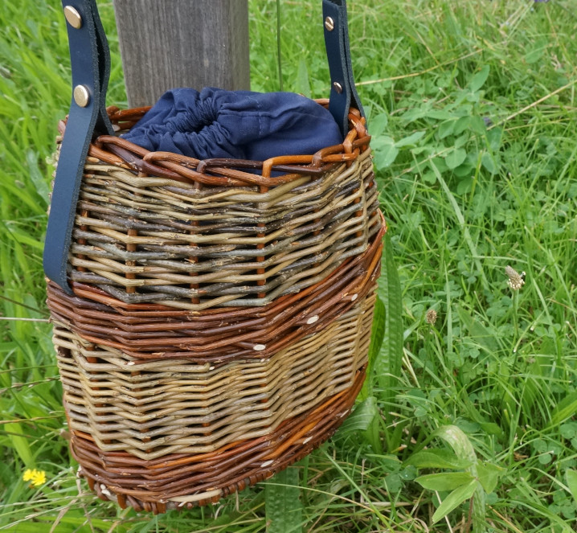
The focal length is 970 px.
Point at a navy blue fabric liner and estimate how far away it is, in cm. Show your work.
Pixel: (235, 125)
Endpoints: (122, 135), (337, 125)
Apparent span = √((337 - 122)² + (135 - 125)²) = 215 px
Actual span ≈ 17.2 cm
Distance from the camera = focal length × actual span / apparent span = 970 × 17.2 / 215 = 77.6 cm
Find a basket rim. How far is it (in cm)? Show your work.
Pixel: (219, 166)
Endpoints: (60, 140), (354, 159)
Apparent span = √((354 - 60)² + (159 - 140)²) = 295 px
Actual span ≈ 21.1 cm
Distance from the camera = focal length × actual span / apparent span = 970 × 21.1 / 295 = 69.4 cm
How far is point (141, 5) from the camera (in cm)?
85.7
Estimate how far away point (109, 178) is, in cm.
69.4
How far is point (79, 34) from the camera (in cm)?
69.9
